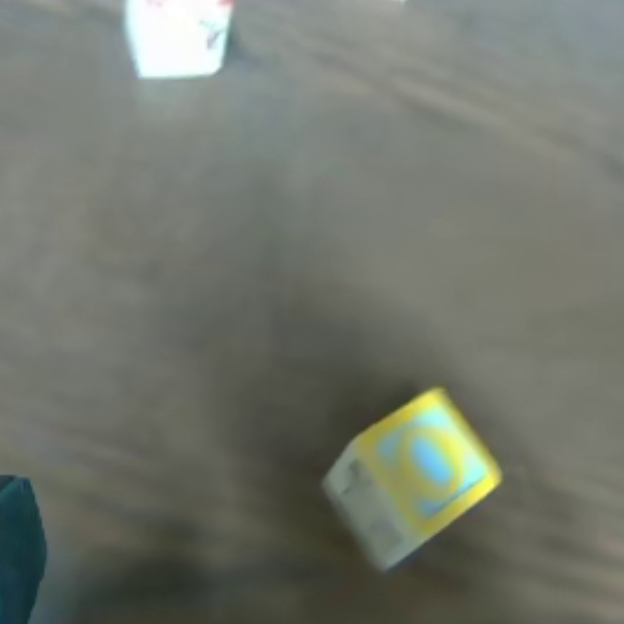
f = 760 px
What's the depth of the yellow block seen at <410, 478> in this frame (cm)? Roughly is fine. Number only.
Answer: 19
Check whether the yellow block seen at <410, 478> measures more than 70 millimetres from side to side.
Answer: nope
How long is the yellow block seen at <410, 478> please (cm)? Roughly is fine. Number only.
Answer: 4
